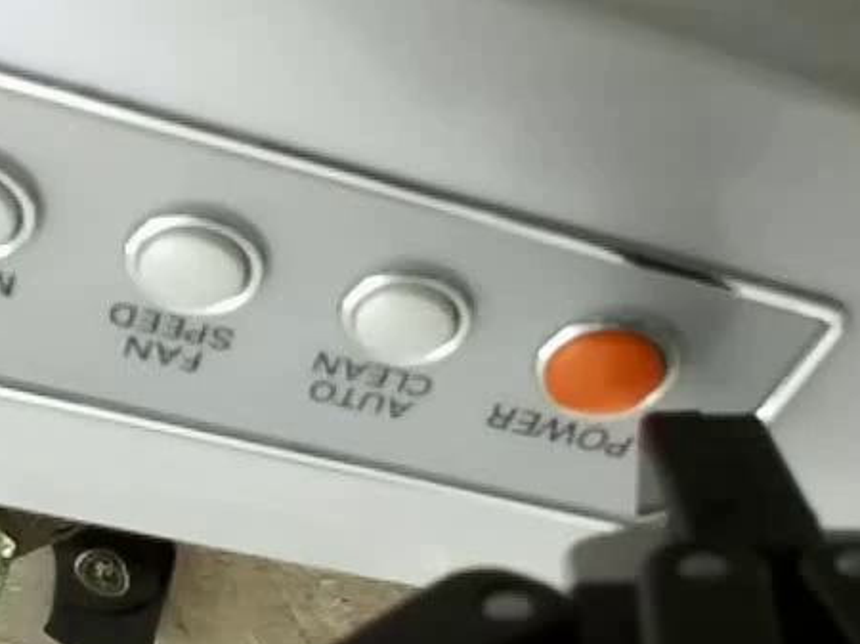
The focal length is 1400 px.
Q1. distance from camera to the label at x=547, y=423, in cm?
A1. I'd say 18.4 cm.

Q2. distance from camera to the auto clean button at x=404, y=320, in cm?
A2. I'd say 16.7 cm.

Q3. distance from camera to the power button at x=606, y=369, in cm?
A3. I'd say 17.5 cm.

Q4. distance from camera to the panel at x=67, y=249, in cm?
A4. I'd say 15.9 cm.

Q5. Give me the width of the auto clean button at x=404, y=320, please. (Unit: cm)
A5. Close to 1.5 cm.

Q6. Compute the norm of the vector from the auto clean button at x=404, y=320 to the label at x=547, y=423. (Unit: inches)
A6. It's about 1.1 in.

